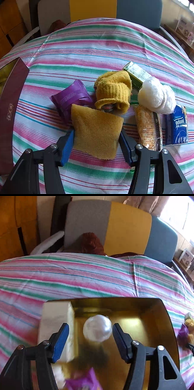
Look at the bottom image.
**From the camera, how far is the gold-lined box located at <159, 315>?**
~192 millimetres

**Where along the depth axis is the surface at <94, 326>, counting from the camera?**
~129 millimetres

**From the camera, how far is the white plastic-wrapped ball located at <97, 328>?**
~127 millimetres

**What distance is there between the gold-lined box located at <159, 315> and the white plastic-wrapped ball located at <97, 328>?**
~175 millimetres

